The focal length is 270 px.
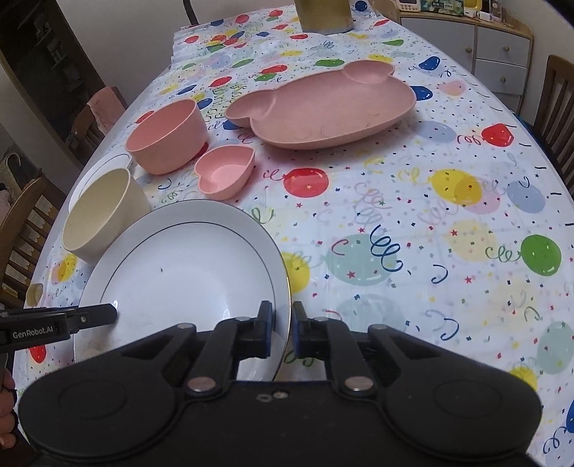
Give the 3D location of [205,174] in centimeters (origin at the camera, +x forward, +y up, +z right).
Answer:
(27.8, 7.6, -8.4)

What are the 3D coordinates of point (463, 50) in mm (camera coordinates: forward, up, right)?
(550, 646, 606)

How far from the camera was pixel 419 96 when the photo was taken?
0.930 feet

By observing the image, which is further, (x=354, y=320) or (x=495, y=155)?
(x=495, y=155)

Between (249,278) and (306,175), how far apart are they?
123 mm

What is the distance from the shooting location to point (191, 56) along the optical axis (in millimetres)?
662

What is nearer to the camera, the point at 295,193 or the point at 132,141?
the point at 295,193

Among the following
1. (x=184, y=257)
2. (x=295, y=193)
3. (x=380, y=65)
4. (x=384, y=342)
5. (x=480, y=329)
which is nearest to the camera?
(x=384, y=342)

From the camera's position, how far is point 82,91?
2.037 meters

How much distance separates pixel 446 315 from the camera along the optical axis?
0.499ft

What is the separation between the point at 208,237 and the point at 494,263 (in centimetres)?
22.2

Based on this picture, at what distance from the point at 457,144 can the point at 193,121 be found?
303mm

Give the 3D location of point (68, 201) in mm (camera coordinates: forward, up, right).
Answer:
(398, 84, -419)

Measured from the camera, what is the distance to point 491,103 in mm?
246

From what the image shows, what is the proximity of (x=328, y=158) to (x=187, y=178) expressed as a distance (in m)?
0.165

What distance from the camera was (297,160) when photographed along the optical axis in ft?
0.859

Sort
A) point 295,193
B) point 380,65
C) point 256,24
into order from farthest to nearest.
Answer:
point 256,24
point 380,65
point 295,193

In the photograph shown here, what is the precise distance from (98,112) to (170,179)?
1.013 meters

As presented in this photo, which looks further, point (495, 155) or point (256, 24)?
point (256, 24)

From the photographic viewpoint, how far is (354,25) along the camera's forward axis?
0.517 m

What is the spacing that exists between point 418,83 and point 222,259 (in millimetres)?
363

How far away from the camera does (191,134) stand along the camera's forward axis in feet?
0.958

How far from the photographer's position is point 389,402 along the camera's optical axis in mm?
47
